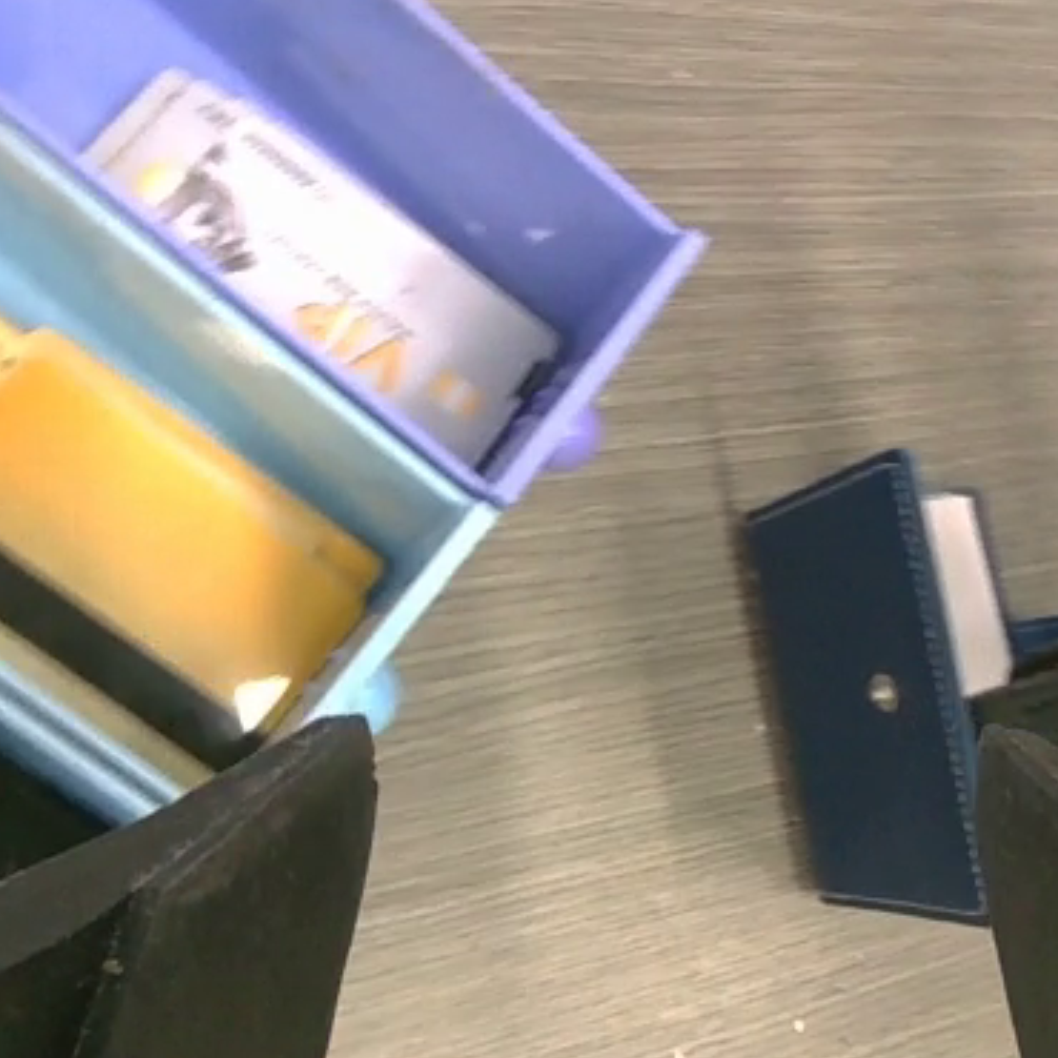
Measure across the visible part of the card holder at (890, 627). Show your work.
Actual size ≈ 10.6 cm
Edges: (890, 453), (979, 920)
Size in the image = √((979 − 890)² + (920 − 453)²) = 475 px
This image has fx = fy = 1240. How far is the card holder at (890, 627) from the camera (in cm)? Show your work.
Depth = focal length × actual size ÷ size in the image = 1240 × 10.6 ÷ 475 = 27.7 cm
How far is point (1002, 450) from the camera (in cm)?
37.7
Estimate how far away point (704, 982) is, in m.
0.315
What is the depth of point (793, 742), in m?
0.326
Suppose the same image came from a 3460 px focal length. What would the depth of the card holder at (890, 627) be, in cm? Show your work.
Depth = focal length × actual size ÷ size in the image = 3460 × 10.6 ÷ 475 = 77.2 cm
